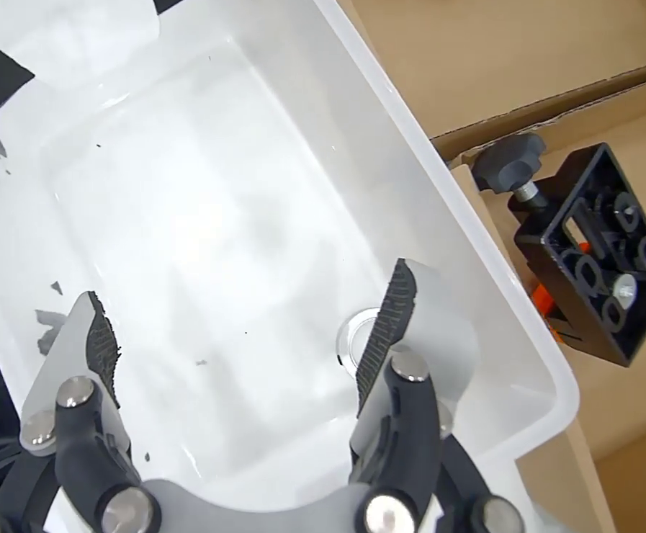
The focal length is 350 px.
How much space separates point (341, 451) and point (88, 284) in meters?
0.203

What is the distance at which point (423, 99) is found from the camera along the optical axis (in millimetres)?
252

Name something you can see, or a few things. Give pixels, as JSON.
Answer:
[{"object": "small orange detail", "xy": [543, 299]}, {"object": "clear plastic bin", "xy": [409, 138]}, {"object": "small silver metal ring", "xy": [348, 341]}]

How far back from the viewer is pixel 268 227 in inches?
9.15

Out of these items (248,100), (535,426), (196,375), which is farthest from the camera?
(248,100)

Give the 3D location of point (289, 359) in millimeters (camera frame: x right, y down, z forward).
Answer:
(-23, 61, 224)

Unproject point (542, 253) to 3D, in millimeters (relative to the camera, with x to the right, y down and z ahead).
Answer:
(97, -5, 166)

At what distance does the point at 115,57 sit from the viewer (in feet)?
0.767

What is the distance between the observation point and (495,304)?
15.4 centimetres

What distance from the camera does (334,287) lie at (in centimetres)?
23.2

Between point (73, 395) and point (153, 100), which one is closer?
point (73, 395)

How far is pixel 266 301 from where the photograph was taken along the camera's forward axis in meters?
0.226

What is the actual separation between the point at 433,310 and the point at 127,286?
7.99 inches

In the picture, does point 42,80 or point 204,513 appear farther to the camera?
point 42,80

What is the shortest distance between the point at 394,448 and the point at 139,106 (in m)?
0.266

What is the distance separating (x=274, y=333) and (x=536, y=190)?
164 mm

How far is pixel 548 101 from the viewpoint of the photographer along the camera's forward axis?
0.191 metres

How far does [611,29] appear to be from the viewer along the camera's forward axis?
0.910 feet
